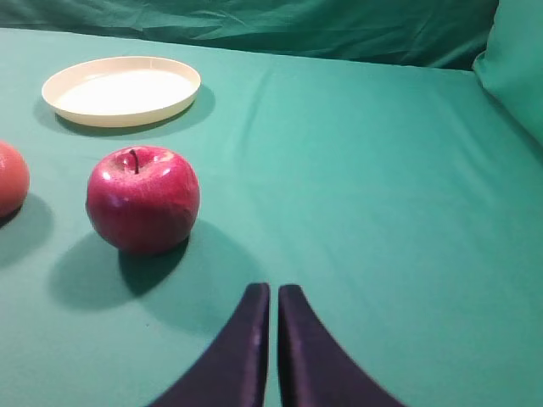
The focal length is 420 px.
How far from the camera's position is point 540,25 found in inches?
18.36

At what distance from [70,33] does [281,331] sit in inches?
31.94

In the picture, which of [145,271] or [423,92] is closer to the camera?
[145,271]

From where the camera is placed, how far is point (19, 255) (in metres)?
0.32

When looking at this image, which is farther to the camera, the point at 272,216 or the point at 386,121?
the point at 386,121

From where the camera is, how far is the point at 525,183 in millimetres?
403

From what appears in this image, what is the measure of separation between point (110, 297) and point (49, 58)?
51.4 cm

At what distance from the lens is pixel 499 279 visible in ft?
1.00

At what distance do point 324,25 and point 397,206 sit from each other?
1.369ft

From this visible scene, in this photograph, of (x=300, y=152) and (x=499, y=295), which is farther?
(x=300, y=152)

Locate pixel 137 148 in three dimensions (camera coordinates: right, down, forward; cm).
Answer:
(-9.8, -3.5, 31.0)

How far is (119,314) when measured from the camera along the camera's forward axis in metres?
0.28

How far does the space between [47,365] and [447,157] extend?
0.39m

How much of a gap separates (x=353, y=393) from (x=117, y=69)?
0.61 metres

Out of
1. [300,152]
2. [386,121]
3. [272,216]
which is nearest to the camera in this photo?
[272,216]

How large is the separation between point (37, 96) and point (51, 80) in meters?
0.04

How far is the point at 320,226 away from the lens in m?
0.35

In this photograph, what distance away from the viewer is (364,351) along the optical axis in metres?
0.26

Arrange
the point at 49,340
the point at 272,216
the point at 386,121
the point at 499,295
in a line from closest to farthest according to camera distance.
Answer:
1. the point at 49,340
2. the point at 499,295
3. the point at 272,216
4. the point at 386,121

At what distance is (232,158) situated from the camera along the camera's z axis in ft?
1.42

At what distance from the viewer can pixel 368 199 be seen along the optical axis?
0.38 m

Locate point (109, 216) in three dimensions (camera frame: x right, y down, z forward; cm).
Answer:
(-10.6, 1.3, 27.7)

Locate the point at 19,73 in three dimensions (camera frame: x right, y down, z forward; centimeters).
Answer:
(-35.8, -17.6, 60.2)
